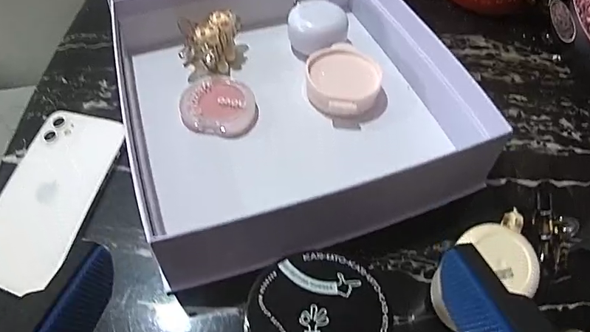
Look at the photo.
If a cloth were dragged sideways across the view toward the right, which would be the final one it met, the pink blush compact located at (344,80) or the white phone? the pink blush compact
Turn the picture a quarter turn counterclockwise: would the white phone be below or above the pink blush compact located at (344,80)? below
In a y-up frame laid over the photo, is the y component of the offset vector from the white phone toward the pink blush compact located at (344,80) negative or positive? positive
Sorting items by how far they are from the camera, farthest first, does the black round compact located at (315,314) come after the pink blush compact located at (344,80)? yes
